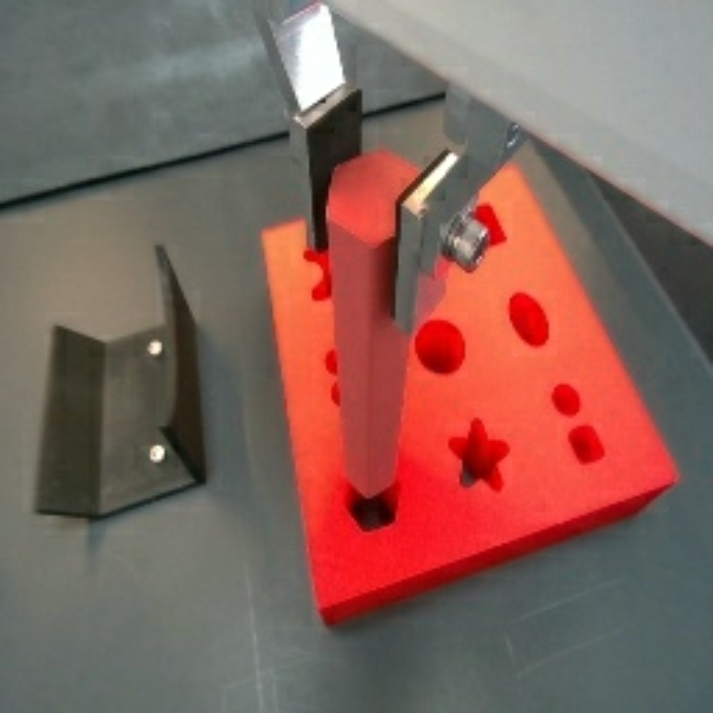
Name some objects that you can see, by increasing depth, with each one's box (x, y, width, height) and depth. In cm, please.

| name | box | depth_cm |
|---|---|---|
| red block with holes | [265, 167, 412, 457] | 28.2 |
| black metal bracket | [36, 248, 170, 270] | 34.3 |

